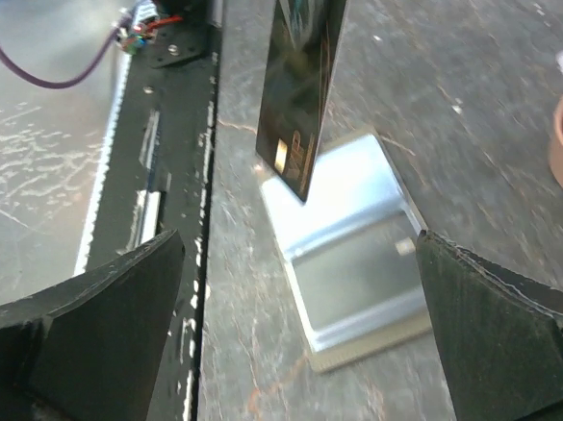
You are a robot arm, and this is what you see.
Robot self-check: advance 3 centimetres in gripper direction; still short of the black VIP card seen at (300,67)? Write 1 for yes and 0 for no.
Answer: 1
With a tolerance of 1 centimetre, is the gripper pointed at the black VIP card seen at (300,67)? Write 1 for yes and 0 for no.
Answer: 0
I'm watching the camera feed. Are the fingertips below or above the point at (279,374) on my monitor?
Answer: above
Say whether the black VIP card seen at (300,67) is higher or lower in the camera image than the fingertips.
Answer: higher
